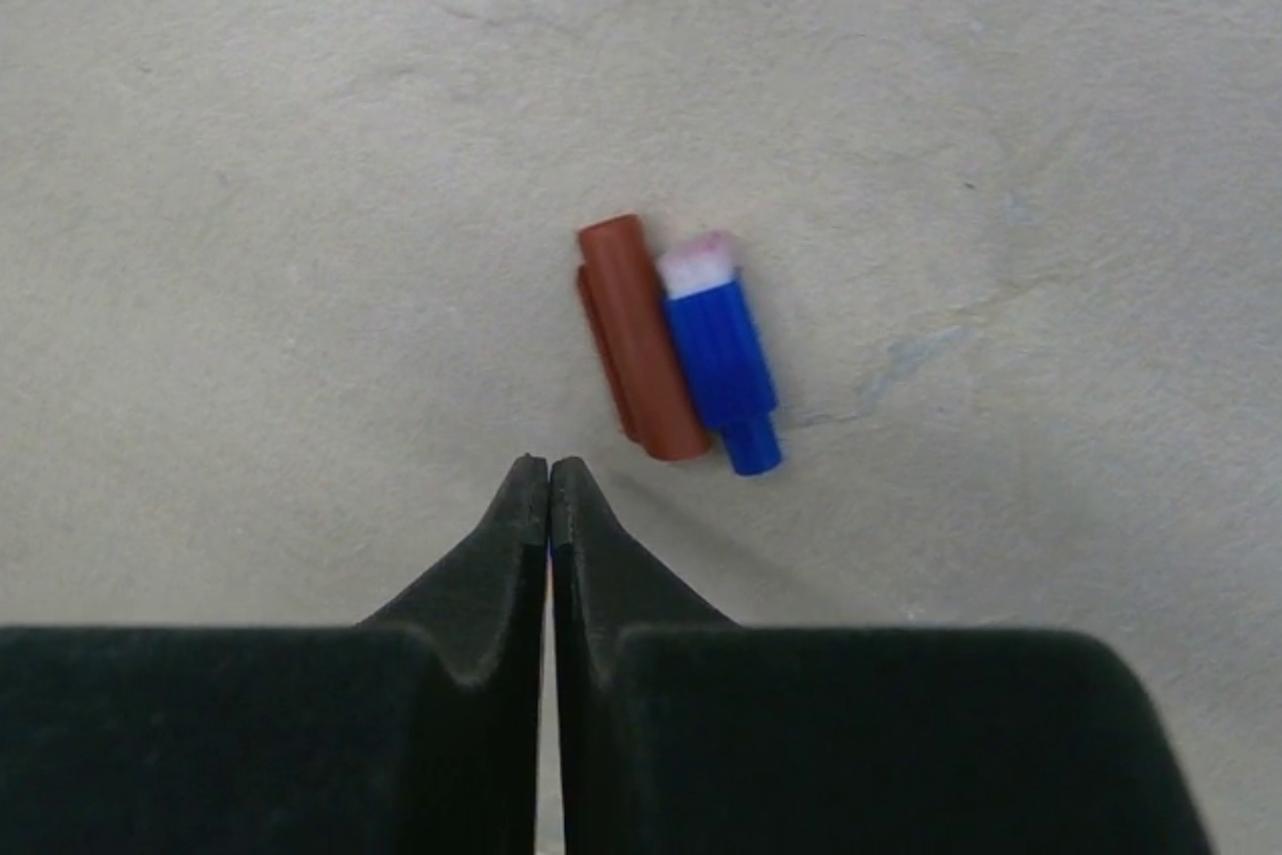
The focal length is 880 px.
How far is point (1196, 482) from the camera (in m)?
0.141
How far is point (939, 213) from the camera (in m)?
0.137
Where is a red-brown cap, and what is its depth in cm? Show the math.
Position in the image: (615, 273)
Opposite edges: (599, 222), (673, 459)
Size in pixels = √((673 − 599)² + (459 − 222)²) = 248 px
Real size ≈ 4.2 cm
Depth = focal length × real size / size in pixels = 880 × 4.2 / 248 = 14.9 cm
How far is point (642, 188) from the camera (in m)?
0.146
